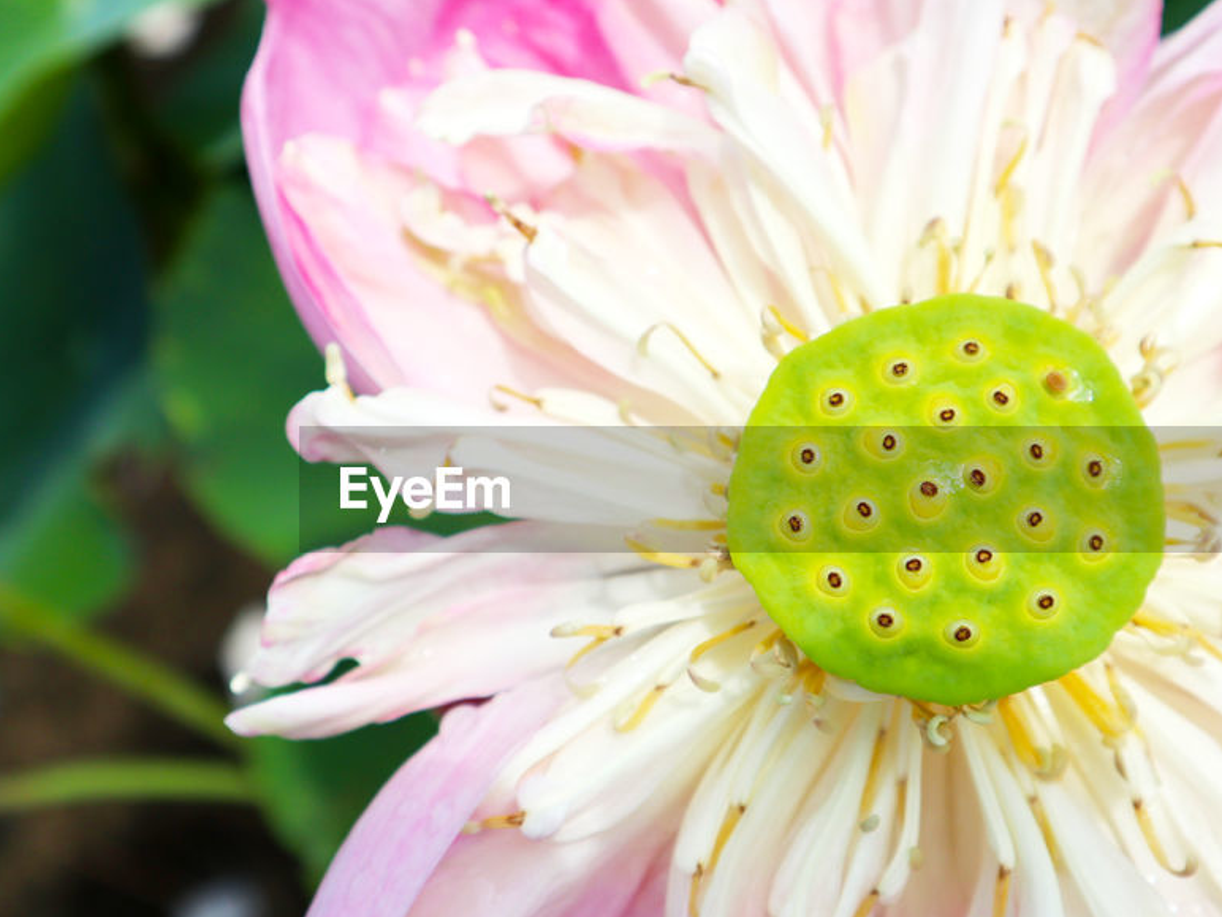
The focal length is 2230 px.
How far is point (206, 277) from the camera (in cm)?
33.5
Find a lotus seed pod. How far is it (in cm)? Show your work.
Location: (950, 499)
Edges: (732, 499), (1161, 504)
Apparent size = √((1161 − 732)² + (504 − 499)²) = 429 px
True size ≈ 3.7 cm
Distance = focal length × true size ÷ apparent size = 2230 × 3.7 ÷ 429 = 19.2 cm
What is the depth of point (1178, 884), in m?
0.198
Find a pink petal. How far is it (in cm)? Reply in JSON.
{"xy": [379, 146], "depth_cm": 21.7}
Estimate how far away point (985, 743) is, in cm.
20.0
